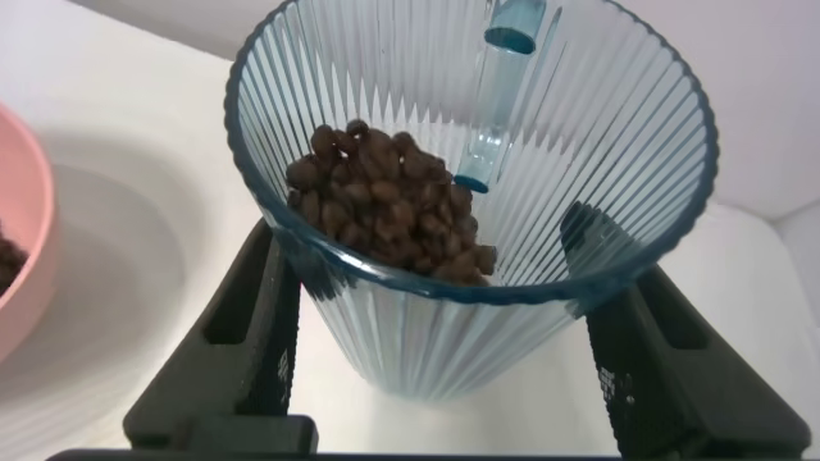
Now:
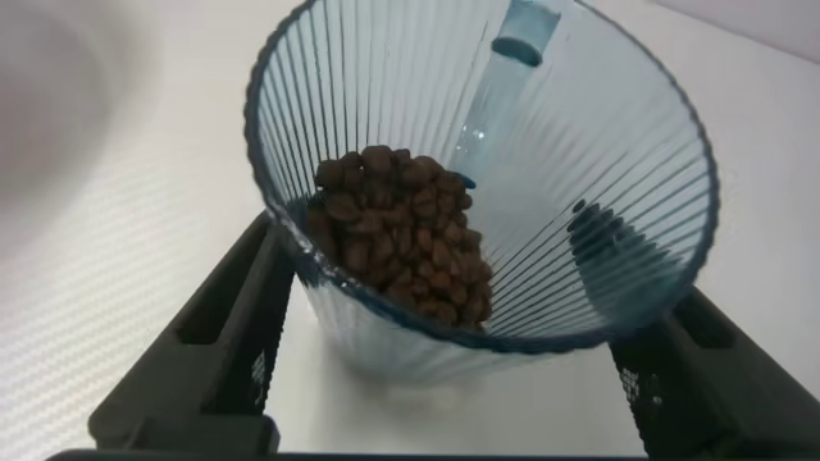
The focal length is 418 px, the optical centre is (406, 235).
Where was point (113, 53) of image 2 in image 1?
[189, 226]
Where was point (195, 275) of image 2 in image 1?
hidden
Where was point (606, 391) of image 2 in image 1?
out of view
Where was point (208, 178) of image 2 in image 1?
hidden
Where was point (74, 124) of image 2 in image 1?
[162, 290]
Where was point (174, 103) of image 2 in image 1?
hidden
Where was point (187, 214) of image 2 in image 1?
hidden
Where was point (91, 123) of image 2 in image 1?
[174, 289]
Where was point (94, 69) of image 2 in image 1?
[175, 241]
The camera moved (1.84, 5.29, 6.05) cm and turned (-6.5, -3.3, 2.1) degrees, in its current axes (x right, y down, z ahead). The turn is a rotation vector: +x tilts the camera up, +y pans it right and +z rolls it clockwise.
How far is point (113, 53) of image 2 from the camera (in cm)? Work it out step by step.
Match in image 1: (189, 226)
Lens distortion: small
With the camera's turn undone = (189, 226) rotated by (6.5, 3.3, -2.1) degrees = (216, 187)
Disparity in y = 187 - 53 = 134 px
Pixels from centre = 187 - 235 = -48 px
Depth = (focal length · move down - pixels from centre · move ahead) / disparity = (418 · 5.29 - (-48) · 6.05) / 134 = (2211.22 - (-290.4)) / 134 = 2501.62 / 134 = 18.7 cm
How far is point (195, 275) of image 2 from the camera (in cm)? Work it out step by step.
Match in image 1: hidden, so can't triangulate
Estimated depth ≈ 15.3 cm
